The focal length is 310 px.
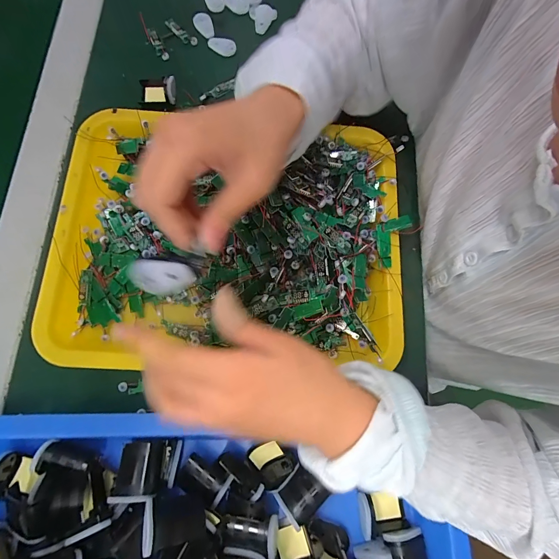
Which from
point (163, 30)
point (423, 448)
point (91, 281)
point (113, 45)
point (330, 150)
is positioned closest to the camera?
point (423, 448)

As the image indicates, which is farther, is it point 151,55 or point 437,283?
point 151,55

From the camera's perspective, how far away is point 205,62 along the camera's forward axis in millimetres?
378

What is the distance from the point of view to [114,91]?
0.365 m

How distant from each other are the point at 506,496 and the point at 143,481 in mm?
259

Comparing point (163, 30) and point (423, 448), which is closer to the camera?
point (423, 448)

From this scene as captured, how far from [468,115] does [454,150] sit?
0.084ft

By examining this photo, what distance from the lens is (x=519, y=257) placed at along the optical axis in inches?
8.53

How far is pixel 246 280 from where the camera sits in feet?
0.978

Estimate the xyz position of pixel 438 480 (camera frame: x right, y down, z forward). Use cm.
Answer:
(10.0, 12.6, 19.3)

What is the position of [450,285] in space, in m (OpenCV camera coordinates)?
(0.156, 0.006, 0.280)

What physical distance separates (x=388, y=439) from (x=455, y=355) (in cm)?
17.3

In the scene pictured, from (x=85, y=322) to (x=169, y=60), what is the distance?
0.324m

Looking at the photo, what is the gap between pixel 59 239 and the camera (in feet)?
0.941

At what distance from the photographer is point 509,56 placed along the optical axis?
193 millimetres

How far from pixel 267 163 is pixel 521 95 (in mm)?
169

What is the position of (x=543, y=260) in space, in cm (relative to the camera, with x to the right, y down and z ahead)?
(17.2, -1.3, 20.0)

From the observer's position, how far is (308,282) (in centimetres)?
30.5

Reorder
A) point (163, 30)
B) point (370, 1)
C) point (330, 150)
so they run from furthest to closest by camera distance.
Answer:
point (163, 30) → point (330, 150) → point (370, 1)

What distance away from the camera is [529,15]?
0.177 m

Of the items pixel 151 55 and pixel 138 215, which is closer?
pixel 138 215

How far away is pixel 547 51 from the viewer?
176 millimetres

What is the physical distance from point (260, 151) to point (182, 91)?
0.849 feet
